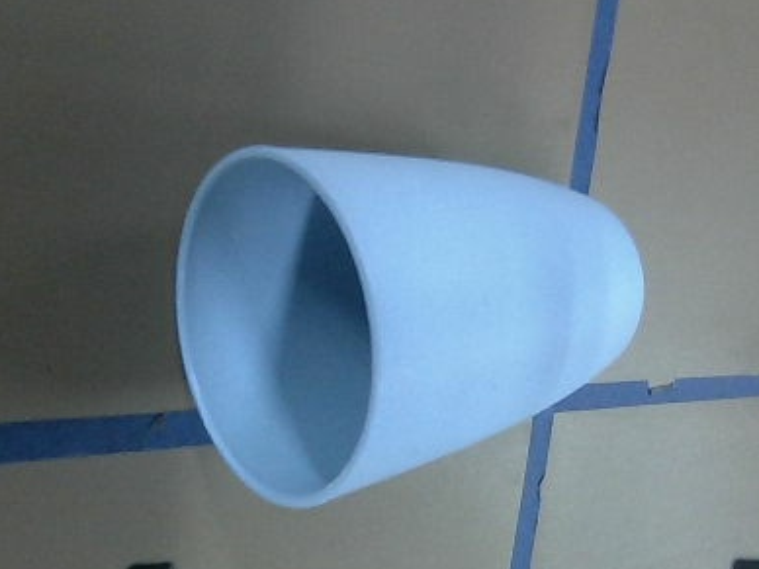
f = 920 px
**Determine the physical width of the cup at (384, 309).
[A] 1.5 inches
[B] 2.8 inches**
[B] 2.8 inches

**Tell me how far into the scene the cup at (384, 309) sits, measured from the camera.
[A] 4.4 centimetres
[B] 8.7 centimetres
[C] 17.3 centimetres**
[C] 17.3 centimetres

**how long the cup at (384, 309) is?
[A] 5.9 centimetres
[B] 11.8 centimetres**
[B] 11.8 centimetres

